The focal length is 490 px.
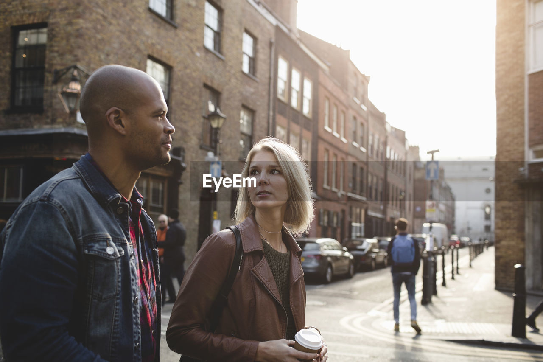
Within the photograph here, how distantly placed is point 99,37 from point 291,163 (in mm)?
11751

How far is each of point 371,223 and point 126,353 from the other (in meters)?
40.6

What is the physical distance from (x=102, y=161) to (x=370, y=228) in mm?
39968

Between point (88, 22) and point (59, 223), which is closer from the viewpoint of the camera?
point (59, 223)

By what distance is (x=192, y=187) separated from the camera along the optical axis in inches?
661

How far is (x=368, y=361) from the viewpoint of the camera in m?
6.45

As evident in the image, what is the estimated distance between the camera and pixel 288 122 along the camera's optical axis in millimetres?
25406

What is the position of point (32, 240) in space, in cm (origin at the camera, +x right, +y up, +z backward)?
(-72, -18, -146)

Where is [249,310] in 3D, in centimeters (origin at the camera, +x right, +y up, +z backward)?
(-11, -62, -235)

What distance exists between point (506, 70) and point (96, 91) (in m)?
16.9

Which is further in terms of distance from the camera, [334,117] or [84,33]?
[334,117]

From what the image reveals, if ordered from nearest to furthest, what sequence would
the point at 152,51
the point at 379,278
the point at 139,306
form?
the point at 139,306 → the point at 152,51 → the point at 379,278

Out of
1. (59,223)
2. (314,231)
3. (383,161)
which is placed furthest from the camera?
(383,161)

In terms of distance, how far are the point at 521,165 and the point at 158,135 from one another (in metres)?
16.0

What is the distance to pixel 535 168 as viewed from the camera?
15055 millimetres

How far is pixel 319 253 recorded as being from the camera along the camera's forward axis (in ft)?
53.2

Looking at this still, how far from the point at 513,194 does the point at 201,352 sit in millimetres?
15567

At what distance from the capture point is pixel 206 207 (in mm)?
18031

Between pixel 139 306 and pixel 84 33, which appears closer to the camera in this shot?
pixel 139 306

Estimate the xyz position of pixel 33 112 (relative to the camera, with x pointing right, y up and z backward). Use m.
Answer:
(-6.20, 1.79, -12.72)

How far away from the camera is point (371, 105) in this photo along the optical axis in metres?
43.9

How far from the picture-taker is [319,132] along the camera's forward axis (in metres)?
30.1

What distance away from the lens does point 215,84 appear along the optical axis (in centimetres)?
1820
